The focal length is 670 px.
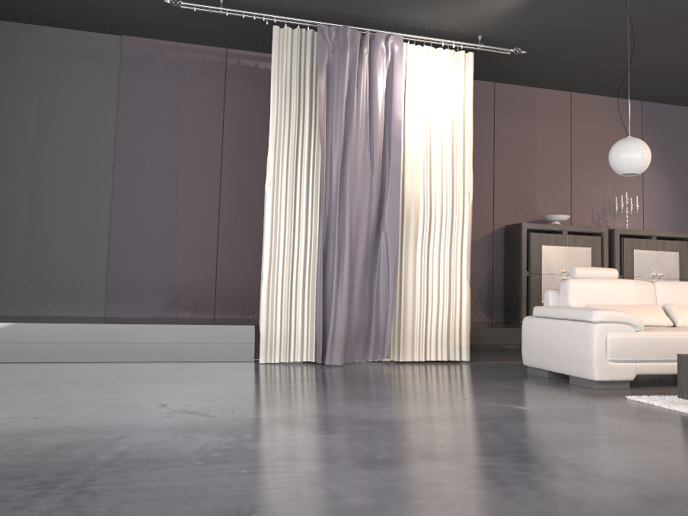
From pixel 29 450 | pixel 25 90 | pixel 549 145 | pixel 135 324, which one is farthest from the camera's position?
pixel 549 145

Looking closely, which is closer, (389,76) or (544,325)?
(544,325)

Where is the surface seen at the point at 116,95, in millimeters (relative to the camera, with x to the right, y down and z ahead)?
(-2178, -1558, 6438)

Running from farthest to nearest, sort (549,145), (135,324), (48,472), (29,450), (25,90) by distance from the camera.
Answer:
(549,145)
(25,90)
(135,324)
(29,450)
(48,472)

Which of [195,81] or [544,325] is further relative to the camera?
[195,81]

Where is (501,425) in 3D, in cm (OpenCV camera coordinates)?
(75, 80, 323)

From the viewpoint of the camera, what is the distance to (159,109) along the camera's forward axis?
21.4 feet

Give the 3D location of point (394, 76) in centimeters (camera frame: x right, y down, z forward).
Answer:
(44, -158, 579)

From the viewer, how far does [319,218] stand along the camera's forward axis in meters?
5.70

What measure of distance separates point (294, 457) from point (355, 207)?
10.9 ft

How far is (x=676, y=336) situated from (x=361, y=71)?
320cm

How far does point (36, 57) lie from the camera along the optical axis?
6.26 m

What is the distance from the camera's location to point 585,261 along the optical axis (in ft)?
23.9

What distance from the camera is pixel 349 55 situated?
5.68 metres

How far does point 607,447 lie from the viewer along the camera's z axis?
112 inches

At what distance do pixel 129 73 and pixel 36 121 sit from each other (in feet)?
3.14

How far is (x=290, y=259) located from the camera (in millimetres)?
5623

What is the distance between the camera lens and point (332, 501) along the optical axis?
6.68 feet

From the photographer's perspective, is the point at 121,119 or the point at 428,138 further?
the point at 121,119

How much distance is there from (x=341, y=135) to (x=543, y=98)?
323 cm

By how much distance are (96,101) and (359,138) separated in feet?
8.63

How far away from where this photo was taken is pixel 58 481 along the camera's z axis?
2171mm

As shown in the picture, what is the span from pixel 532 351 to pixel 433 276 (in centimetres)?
116
